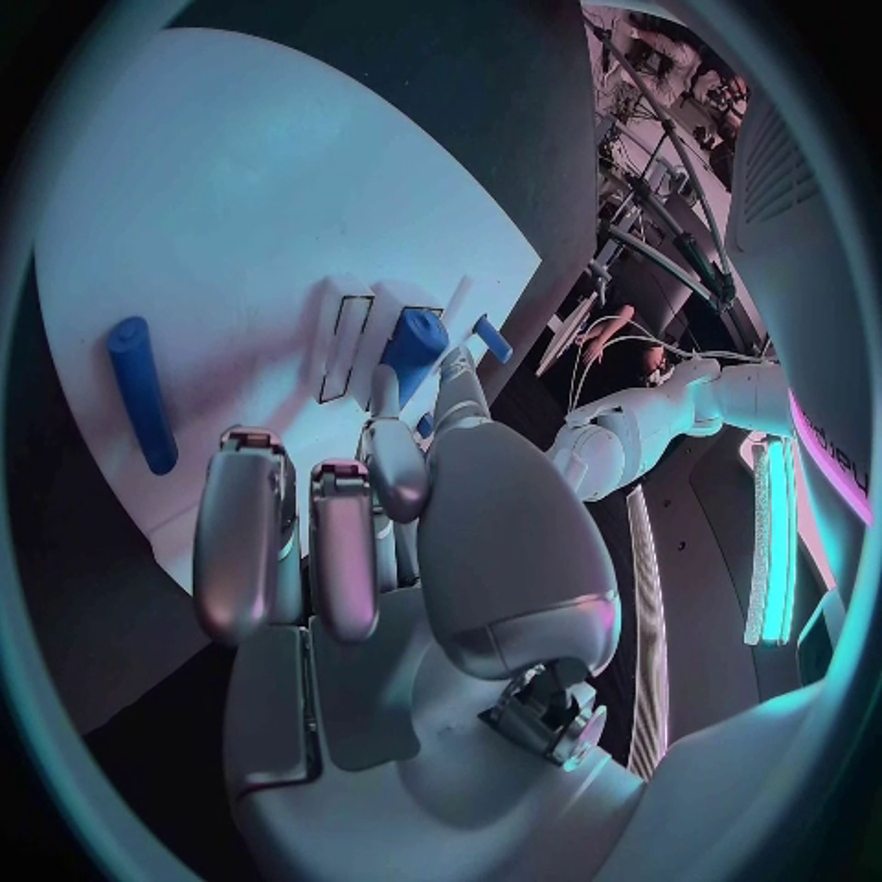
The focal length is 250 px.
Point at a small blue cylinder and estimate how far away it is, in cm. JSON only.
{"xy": [418, 340], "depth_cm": 11.7}
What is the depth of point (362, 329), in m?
0.114
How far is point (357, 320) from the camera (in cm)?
10.6
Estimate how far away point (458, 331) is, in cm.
21.7
